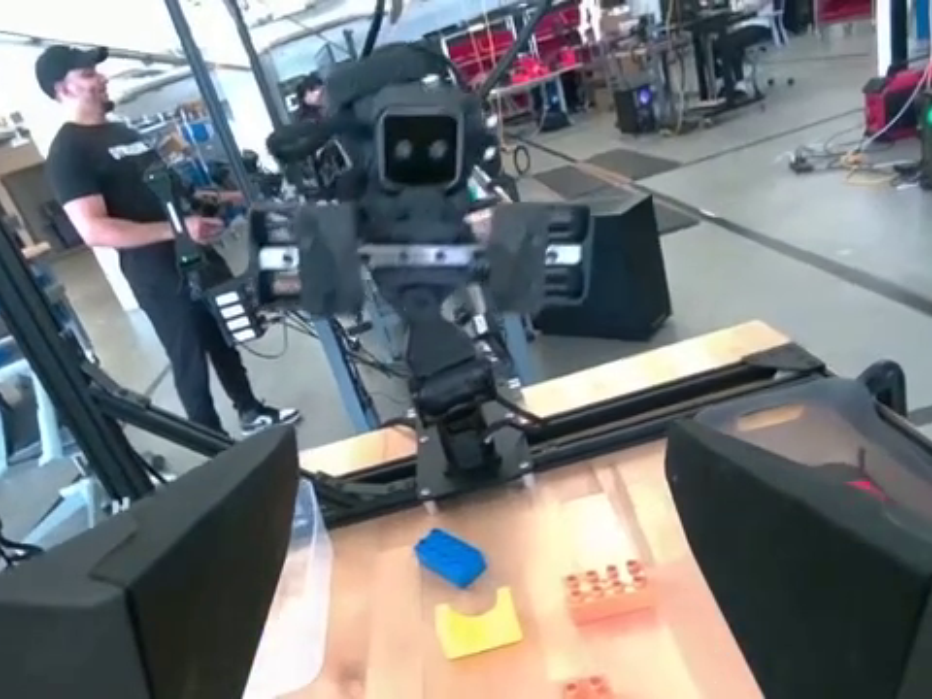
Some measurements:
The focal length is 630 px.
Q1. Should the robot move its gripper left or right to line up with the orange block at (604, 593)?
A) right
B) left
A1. A)

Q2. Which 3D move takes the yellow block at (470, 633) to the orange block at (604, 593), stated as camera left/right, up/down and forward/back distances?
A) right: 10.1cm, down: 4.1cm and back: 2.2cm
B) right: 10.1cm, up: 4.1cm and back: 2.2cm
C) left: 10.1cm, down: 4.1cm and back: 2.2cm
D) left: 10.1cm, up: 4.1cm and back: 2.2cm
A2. B)

